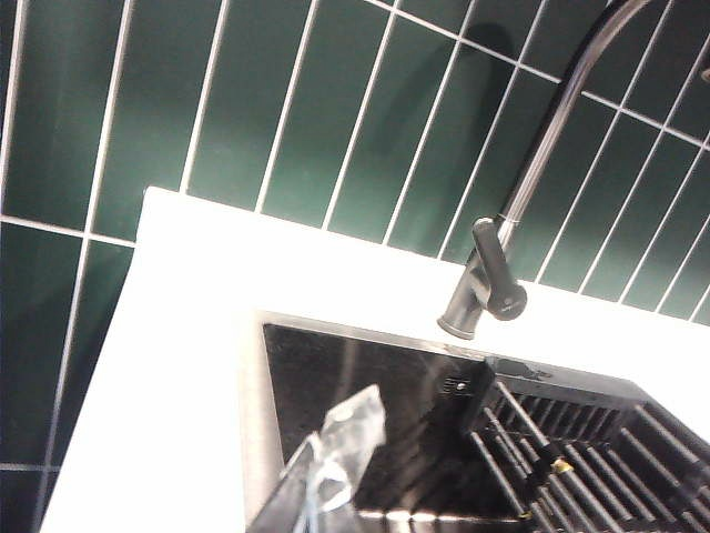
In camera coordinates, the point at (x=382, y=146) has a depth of 552 mm.
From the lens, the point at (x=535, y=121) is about 586 mm away.
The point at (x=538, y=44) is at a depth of 549 mm.
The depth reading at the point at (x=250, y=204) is 545 mm.
